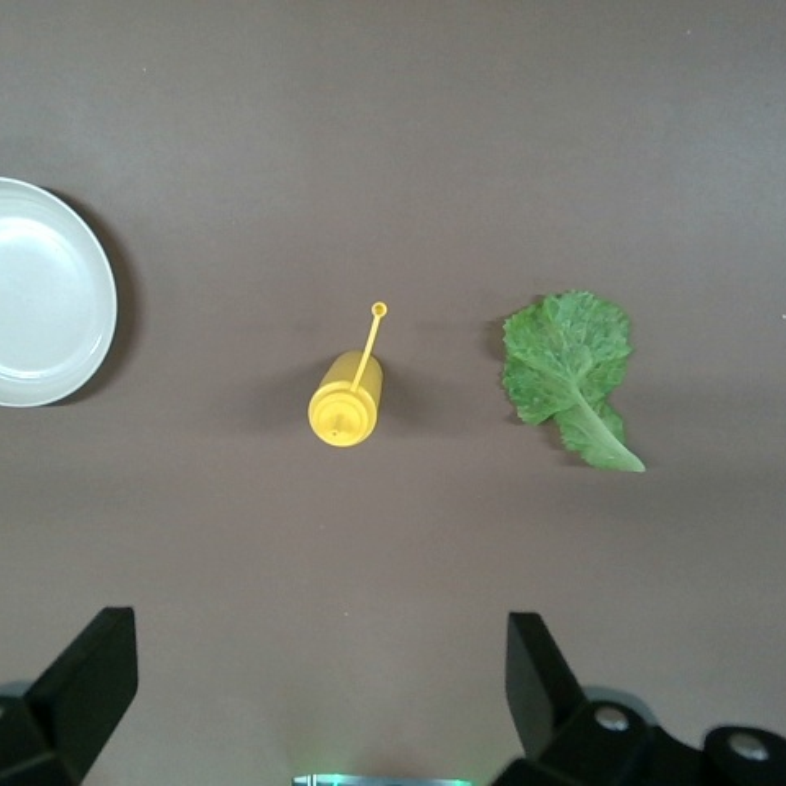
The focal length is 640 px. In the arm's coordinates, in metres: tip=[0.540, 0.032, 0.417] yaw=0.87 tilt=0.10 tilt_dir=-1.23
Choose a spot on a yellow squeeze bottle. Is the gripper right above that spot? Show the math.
Yellow squeeze bottle: at (344, 402)
Spot straight below the gripper: (370, 401)
Offset right in the image: about -0.017 m
Offset up in the image: about 0.001 m
Image right, in the arm's axes = (cos(yaw), sin(yaw)) = (cos(0.87), sin(0.87)) = (0.645, 0.764)
Image up, in the arm's axes = (-sin(yaw), cos(yaw)) = (-0.764, 0.645)
Move = offset right * image right + offset up * image up = -0.017 * (0.645, 0.764) + 0.001 * (-0.764, 0.645) = (-0.012, -0.012) m
Goal = tip + move = (0.540, 0.032) + (-0.012, -0.012) = (0.528, 0.020) m
Distance to move = sqrt((-0.012)^2 + (-0.012)^2) = 0.017 m
Lined up (within 0.02 m)? 0.017 < 0.02, so yes
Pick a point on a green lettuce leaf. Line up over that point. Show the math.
Green lettuce leaf: at (567, 343)
Spot straight below the gripper: (370, 401)
Offset right in the image: about 0.165 m
Offset up in the image: about 0.024 m
Image right, in the arm's axes = (cos(yaw), sin(yaw)) = (cos(0.87), sin(0.87)) = (0.645, 0.764)
Image up, in the arm's axes = (-sin(yaw), cos(yaw)) = (-0.764, 0.645)
Move = offset right * image right + offset up * image up = 0.165 * (0.645, 0.764) + 0.024 * (-0.764, 0.645) = (0.088, 0.142) m
Goal = tip + move = (0.540, 0.032) + (0.088, 0.142) = (0.628, 0.174) m
Distance to move = sqrt(0.088^2 + 0.142^2) = 0.167 m
Lined up already (within 0.02 m)? 0.167 >= 0.02, so no
